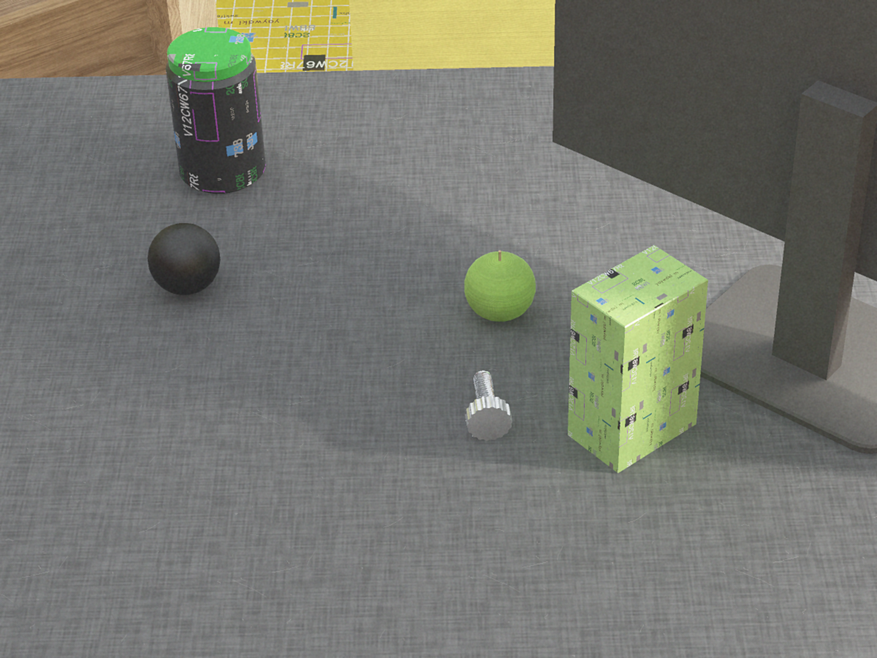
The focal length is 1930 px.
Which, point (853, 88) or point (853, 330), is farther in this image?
point (853, 330)

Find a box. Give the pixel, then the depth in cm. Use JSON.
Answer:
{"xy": [636, 357], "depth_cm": 152.8}

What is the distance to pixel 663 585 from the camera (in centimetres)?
150.0

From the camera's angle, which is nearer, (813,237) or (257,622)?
(257,622)

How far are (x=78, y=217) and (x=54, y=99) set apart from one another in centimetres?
22.0

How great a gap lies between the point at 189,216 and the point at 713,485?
60.8cm

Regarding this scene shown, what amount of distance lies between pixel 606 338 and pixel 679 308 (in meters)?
0.064

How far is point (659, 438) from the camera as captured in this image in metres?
1.612

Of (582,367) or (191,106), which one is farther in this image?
(191,106)

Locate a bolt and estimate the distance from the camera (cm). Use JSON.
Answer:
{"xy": [487, 411], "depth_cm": 161.0}

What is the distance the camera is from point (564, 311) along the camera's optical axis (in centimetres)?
176.2

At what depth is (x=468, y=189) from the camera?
1912 mm

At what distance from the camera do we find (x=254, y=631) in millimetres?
1474

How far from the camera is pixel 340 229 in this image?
73.50 inches

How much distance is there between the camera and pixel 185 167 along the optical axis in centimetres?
190.7

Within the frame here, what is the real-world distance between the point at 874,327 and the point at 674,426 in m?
0.231

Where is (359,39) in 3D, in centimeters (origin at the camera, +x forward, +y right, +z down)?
(329.2, -13.5, -49.3)

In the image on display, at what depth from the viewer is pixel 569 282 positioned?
5.888 ft

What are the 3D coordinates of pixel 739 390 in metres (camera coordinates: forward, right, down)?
(1.662, 0.259, 0.053)
